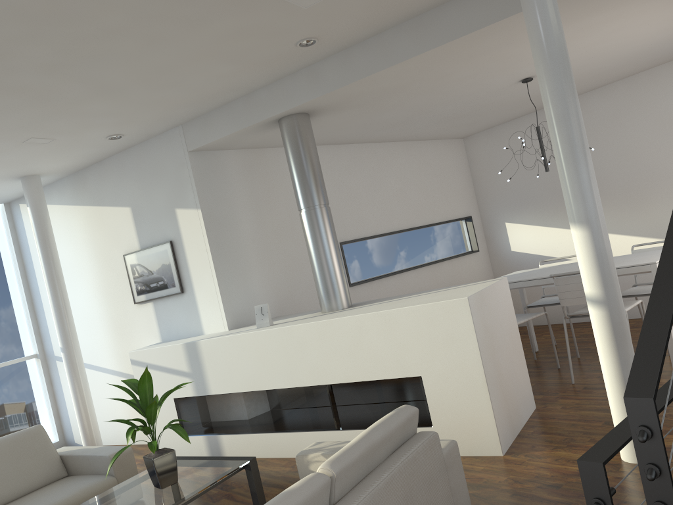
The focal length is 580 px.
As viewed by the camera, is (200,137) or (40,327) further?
(40,327)

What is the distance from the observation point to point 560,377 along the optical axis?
4.18 m

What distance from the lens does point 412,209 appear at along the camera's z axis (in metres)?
5.87

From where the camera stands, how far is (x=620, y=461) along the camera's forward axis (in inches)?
105

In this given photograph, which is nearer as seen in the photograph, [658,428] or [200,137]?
[658,428]

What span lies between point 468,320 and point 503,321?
505 millimetres

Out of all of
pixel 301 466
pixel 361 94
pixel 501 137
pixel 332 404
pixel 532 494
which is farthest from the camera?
pixel 501 137

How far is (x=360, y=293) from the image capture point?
17.2 feet

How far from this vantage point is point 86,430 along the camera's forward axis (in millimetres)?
4777

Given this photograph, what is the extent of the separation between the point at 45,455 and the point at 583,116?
17.4 feet

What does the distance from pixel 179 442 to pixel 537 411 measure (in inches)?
99.4

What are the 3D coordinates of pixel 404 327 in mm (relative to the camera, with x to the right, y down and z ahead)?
(375, 327, 3214)

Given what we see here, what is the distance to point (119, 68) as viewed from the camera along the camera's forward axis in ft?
9.98

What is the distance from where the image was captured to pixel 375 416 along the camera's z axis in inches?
134

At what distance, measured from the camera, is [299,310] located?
4770mm

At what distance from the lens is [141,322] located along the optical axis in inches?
189

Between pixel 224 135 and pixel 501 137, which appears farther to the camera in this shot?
pixel 501 137

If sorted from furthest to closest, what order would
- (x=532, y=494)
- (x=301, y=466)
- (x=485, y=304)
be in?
(x=485, y=304), (x=301, y=466), (x=532, y=494)

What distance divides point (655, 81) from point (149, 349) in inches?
189

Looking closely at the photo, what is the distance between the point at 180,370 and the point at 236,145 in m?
1.73

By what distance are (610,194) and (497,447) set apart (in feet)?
11.4

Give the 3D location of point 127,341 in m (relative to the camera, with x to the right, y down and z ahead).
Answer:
(-1.77, 0.63, 4.94)

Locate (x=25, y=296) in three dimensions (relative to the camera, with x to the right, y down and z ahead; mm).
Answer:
(-2959, 277, 5552)
